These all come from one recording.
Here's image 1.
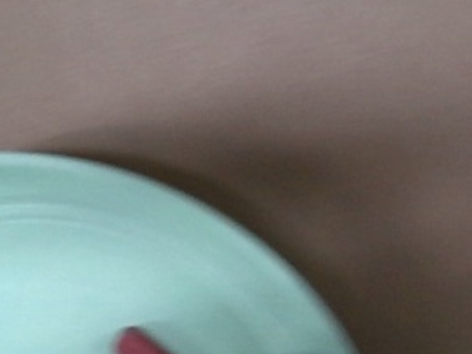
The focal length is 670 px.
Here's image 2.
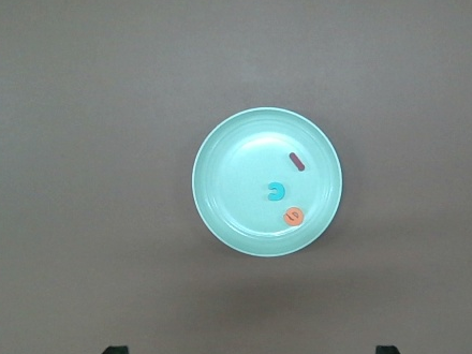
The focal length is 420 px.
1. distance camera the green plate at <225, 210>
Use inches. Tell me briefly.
Around 22.5 inches.
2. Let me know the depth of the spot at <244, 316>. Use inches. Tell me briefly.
Around 23.2 inches.
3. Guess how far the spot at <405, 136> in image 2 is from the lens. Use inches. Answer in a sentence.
I'd estimate 21.5 inches.
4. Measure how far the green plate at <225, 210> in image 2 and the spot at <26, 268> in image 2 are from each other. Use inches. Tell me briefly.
About 11.8 inches, straight-line.
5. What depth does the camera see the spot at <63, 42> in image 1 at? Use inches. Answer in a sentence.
Its depth is about 7.2 inches.
